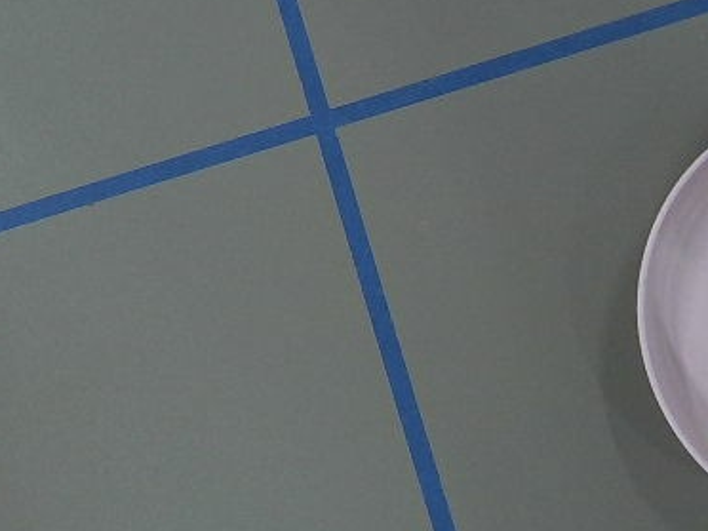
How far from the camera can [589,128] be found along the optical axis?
42.4 centimetres

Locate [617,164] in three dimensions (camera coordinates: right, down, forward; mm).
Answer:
(129, -49, 422)

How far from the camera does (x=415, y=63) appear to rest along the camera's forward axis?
437mm

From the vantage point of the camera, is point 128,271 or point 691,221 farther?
point 128,271

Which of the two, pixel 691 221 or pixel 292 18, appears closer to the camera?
pixel 691 221

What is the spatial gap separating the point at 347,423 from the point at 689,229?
0.618ft

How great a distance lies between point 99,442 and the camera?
452mm

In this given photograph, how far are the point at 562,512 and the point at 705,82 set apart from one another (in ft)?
0.719

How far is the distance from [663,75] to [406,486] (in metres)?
0.236

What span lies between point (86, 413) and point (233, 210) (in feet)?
0.401

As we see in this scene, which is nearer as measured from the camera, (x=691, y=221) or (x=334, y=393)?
(x=691, y=221)

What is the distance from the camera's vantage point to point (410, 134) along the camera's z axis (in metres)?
0.437

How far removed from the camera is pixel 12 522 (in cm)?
45.7

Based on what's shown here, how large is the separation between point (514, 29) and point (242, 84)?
0.459 feet

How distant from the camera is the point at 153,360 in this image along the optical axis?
1.477 feet

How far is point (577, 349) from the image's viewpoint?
42.2 cm

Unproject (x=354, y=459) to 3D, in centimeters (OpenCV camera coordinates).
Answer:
(0.1, 9.3, 43.5)

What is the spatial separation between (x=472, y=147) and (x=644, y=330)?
0.120 meters

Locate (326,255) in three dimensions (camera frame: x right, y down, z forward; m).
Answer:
(-0.013, -0.005, 0.440)

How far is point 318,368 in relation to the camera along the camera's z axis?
43.9 centimetres

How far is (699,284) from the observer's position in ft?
1.349
